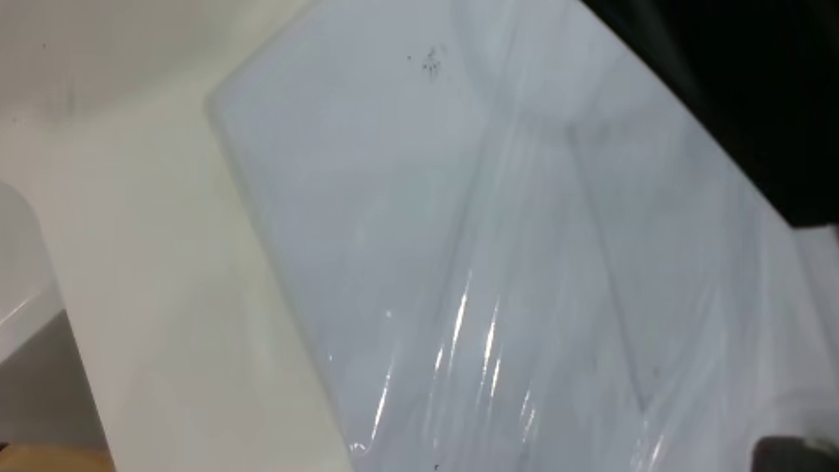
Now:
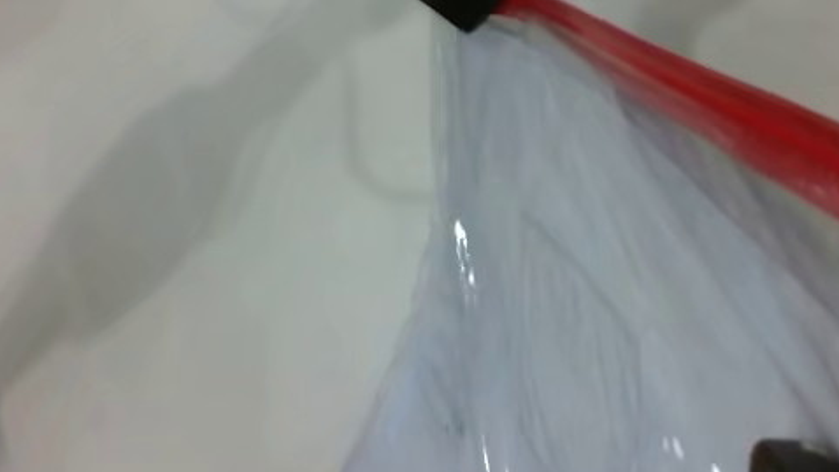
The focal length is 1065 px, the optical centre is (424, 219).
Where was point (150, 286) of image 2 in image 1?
out of view
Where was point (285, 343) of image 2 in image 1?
[305, 24]
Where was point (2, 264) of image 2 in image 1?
out of view
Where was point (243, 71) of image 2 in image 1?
out of view
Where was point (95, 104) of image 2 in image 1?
out of view
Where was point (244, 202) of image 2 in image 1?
out of view
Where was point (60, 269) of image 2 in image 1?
out of view
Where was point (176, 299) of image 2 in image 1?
out of view
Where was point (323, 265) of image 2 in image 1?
out of view
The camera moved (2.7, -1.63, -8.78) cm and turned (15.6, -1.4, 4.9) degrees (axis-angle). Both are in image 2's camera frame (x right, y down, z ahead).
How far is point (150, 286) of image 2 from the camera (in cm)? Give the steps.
Match in image 1: out of view, so can't triangulate
Estimated depth ≈ 53.6 cm
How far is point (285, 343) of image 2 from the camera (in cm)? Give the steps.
Match in image 1: (305, 24)
Lens distortion: small
Without the rotation = (305, 24) rotated by (-15.6, 1.4, -4.9) degrees = (329, 326)
Disparity in x = 329 - 285 = 44 px
Pixels from centre = 329 - 424 = -95 px
Depth = (focal length · move right - pixels from centre · move ahead) / disparity = (1065 · 2.7 - (-95) · (-8.78)) / 44 = (2875.5 - 834.1) / 44 = 2041.4 / 44 = 46.4 cm
